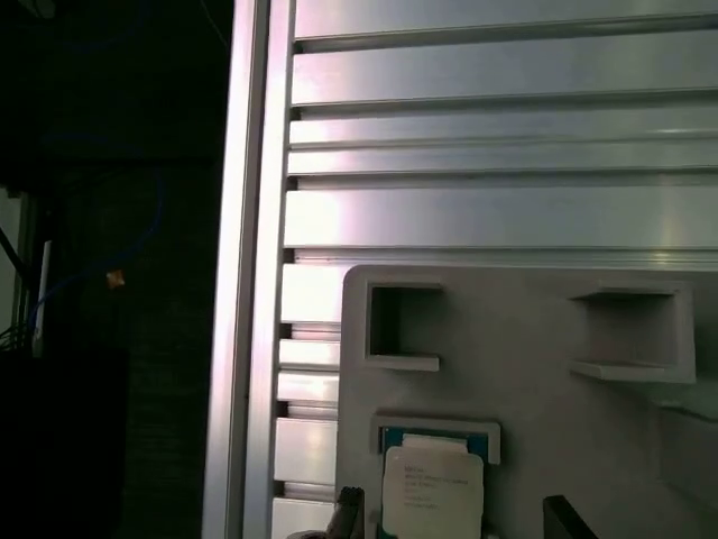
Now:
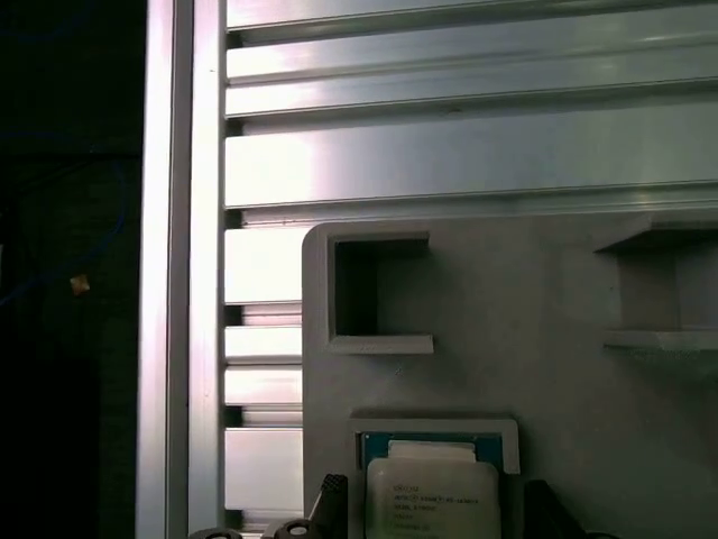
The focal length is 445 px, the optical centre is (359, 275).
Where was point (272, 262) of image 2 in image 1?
[319, 291]
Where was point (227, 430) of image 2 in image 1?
[278, 420]
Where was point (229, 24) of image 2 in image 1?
[293, 101]
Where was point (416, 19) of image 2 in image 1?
[441, 105]
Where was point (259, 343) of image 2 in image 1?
[306, 353]
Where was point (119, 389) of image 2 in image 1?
[146, 379]
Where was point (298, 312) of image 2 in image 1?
[337, 331]
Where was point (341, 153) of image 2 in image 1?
[378, 208]
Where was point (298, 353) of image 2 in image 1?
[337, 363]
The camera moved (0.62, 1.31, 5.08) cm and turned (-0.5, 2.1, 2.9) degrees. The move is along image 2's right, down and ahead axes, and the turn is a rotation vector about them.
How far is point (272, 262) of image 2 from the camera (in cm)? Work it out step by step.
Match in image 1: (319, 291)
Lens distortion: small
Without the rotation = (319, 291) rotated by (0.5, -2.1, -2.9) degrees = (303, 290)
Parallax in x = 303 - 272 = 31 px
Pixels from centre = 303 - 359 = -56 px
Depth = (focal length × move right - pixels from centre × move ahead) / parallax = (445 × 0.62 - (-56) × 5.08) / 31 = (275.9 - (-284.48)) / 31 = 560.38 / 31 = 18.1 cm
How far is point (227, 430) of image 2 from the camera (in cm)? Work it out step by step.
Match in image 1: (278, 420)
Lens distortion: small
Without the rotation = (278, 420) rotated by (0.5, -2.1, -2.9) degrees = (269, 421)
Parallax in x = 269 - 227 = 42 px
Pixels from centre = 269 - 359 = -90 px
Depth = (focal length × move right - pixels from centre × move ahead) / parallax = (445 × 0.62 - (-90) × 5.08) / 42 = (275.9 - (-457.2)) / 42 = 733.1 / 42 = 17.5 cm
